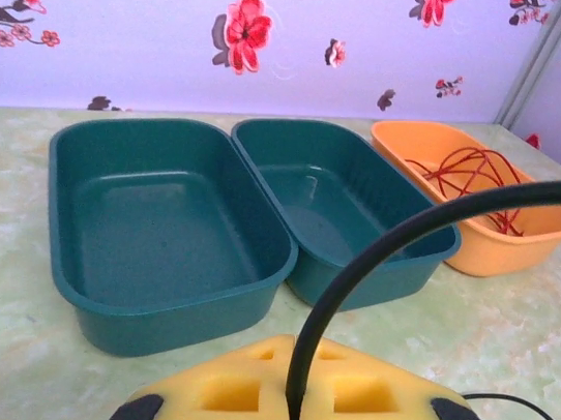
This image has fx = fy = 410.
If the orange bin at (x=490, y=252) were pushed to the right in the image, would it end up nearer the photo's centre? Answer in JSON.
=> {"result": "no"}
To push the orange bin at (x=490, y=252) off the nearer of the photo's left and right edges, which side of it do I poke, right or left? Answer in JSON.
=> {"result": "left"}
